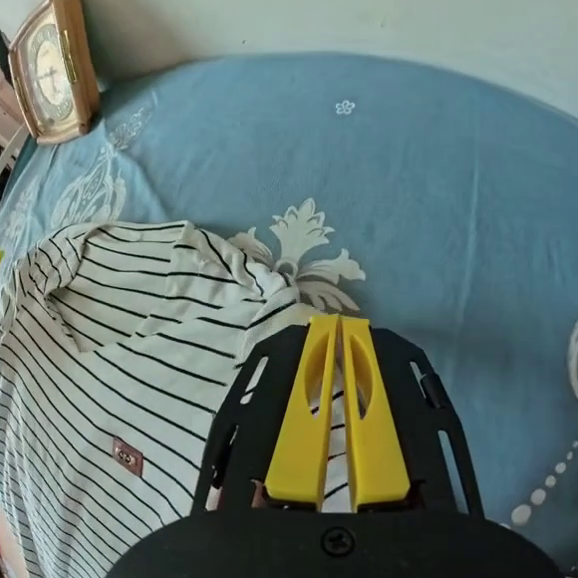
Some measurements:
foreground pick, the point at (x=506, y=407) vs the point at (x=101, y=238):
The point at (x=506, y=407)
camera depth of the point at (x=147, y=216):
339 mm
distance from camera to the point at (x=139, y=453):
243 mm
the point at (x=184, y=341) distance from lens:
263 mm
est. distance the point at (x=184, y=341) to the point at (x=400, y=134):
313 mm
